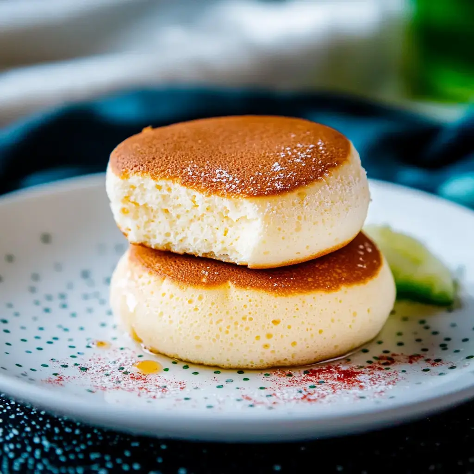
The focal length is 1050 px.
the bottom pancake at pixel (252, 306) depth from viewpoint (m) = 0.341
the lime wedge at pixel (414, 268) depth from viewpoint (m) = 0.395
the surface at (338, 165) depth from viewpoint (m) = 0.346
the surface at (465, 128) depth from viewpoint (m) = 0.531
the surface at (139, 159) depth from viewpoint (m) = 0.354
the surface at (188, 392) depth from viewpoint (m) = 0.325
